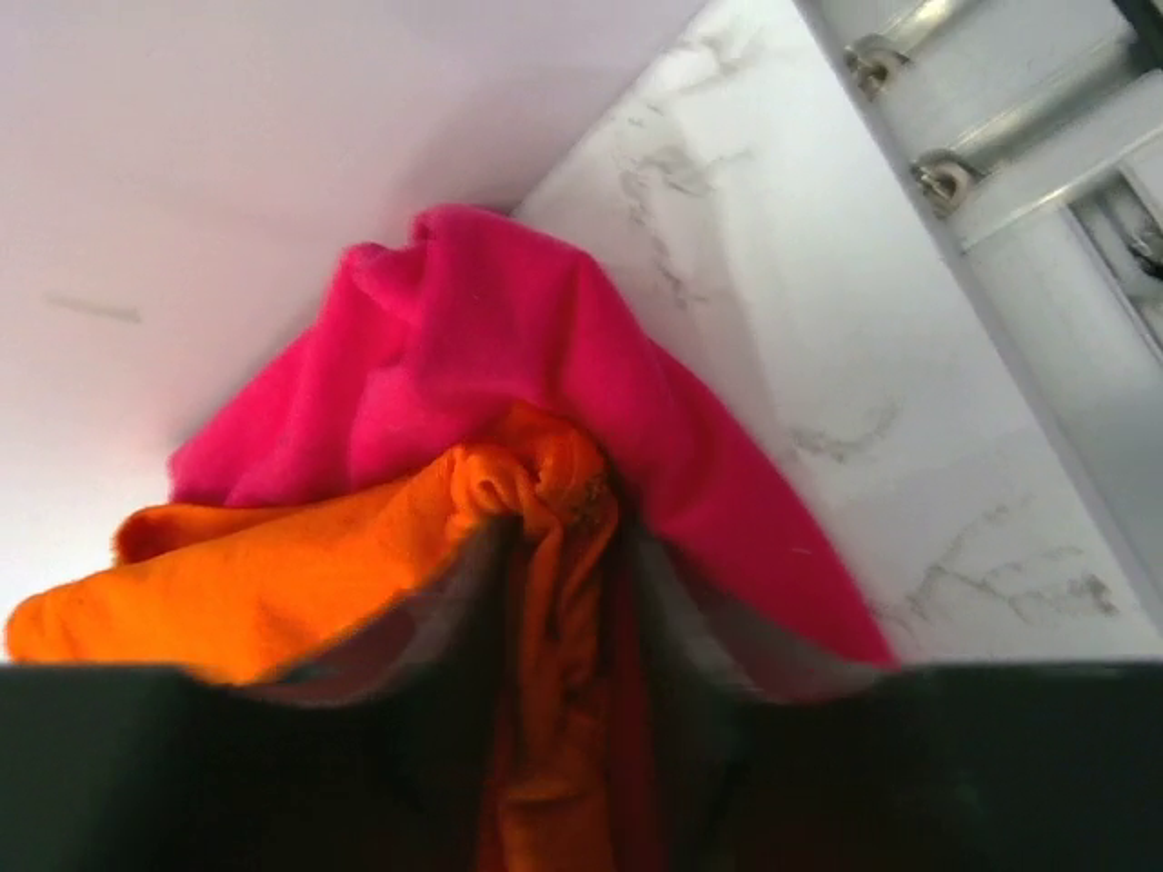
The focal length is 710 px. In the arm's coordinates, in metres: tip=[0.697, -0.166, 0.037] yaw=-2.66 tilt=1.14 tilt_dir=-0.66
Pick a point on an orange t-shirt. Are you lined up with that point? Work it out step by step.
Orange t-shirt: at (273, 582)
Going straight down, the gripper lands at: (569, 536)
Error right in the image ~ -0.053 m
Error up in the image ~ -0.009 m
Image right, in the arm's axes = (cos(yaw), sin(yaw)) = (cos(-2.66), sin(-2.66)) = (-0.886, -0.463)
Image up, in the arm's axes = (-sin(yaw), cos(yaw)) = (0.463, -0.886)
Move = error right * image right + error up * image up = -0.053 * (-0.886, -0.463) + (-0.009) * (0.463, -0.886) = (0.043, 0.033) m
Target = tip + move = (0.697, -0.166) + (0.043, 0.033) = (0.740, -0.133) m
Length of the move = sqrt(0.043**2 + 0.033**2) = 0.054 m
Lined up (within 0.02 m)? 0.054 >= 0.02, so no
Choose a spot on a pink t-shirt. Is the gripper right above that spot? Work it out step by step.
Pink t-shirt: at (491, 327)
Going straight down, the gripper lands at: (569, 536)
Error right in the image ~ 0.012 m, ignoring height (the point only appears left of the landing spot because of the viewpoint)
Error up in the image ~ 0.036 m
Image right, in the arm's axes = (cos(yaw), sin(yaw)) = (cos(-2.66), sin(-2.66)) = (-0.886, -0.463)
Image up, in the arm's axes = (-sin(yaw), cos(yaw)) = (0.463, -0.886)
Move = error right * image right + error up * image up = 0.012 * (-0.886, -0.463) + 0.036 * (0.463, -0.886) = (0.006, -0.037) m
Target = tip + move = (0.697, -0.166) + (0.006, -0.037) = (0.703, -0.203) m
Length of the move = sqrt(0.006**2 + (-0.037)**2) = 0.037 m
Lined up (within 0.02 m)? 0.037 >= 0.02, so no
